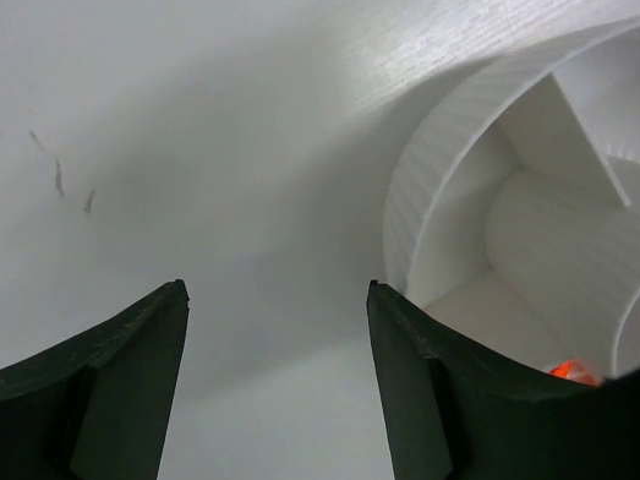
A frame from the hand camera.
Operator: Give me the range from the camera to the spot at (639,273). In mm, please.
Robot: 111 millimetres
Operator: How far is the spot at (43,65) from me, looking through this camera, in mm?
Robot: 204 millimetres
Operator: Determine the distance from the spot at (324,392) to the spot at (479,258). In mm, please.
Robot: 111 millimetres
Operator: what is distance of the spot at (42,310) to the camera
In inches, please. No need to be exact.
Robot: 9 inches
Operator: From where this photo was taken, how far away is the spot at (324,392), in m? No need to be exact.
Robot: 0.25 metres
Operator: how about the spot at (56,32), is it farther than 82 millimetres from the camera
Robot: yes
